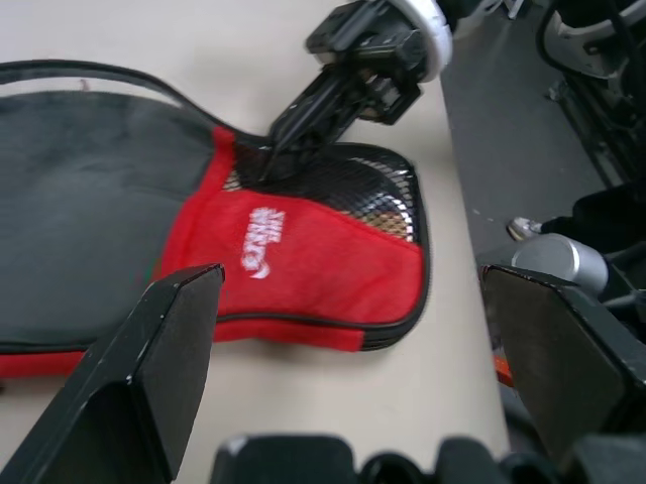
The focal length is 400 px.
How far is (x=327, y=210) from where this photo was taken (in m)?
0.201

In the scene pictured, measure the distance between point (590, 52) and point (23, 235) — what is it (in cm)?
36.7

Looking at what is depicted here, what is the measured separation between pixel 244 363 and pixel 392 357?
67mm

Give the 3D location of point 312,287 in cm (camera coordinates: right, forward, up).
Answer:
(-0.5, 17.7, -1.9)

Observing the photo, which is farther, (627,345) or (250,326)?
(250,326)

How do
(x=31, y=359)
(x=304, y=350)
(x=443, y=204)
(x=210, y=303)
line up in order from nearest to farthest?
(x=210, y=303)
(x=31, y=359)
(x=304, y=350)
(x=443, y=204)

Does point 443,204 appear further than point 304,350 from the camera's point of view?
Yes

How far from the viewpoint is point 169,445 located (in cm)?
6.7

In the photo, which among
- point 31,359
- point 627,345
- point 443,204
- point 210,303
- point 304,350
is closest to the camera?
point 627,345

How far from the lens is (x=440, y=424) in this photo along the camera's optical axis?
0.169 metres

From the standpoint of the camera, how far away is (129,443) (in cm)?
6.1

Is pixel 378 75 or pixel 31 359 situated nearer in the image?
pixel 31 359

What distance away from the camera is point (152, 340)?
0.063 m

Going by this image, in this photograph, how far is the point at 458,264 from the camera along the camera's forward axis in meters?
0.232

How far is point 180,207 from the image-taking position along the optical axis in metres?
0.206

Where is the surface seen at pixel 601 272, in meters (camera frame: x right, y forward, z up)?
(0.222, 0.317, -0.022)

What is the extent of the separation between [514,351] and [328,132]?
0.508 feet

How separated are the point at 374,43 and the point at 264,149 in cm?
7.5

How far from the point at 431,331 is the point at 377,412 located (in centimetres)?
5.2

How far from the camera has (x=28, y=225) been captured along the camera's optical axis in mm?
181

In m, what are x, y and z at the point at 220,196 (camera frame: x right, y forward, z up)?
(-0.053, 0.203, 0.025)

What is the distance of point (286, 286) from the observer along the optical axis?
0.576 feet

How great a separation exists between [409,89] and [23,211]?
197mm
